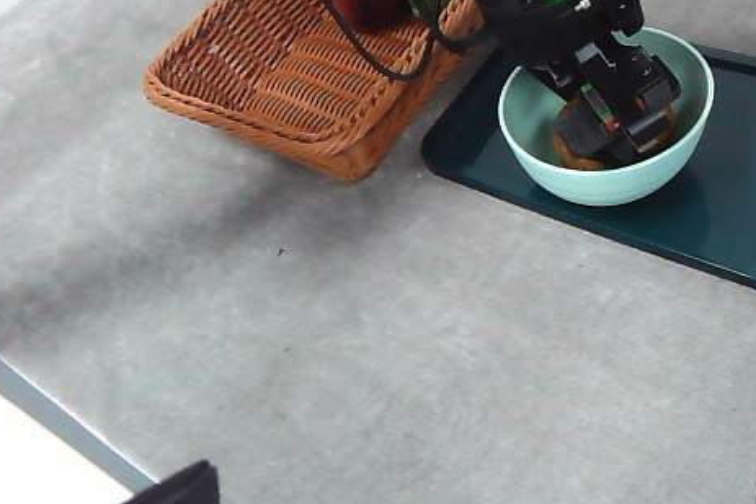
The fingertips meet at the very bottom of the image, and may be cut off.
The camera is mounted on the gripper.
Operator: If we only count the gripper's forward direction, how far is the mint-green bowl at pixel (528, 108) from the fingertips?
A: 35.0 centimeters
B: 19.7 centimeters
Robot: A
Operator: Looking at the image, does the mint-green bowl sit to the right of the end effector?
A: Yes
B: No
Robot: A
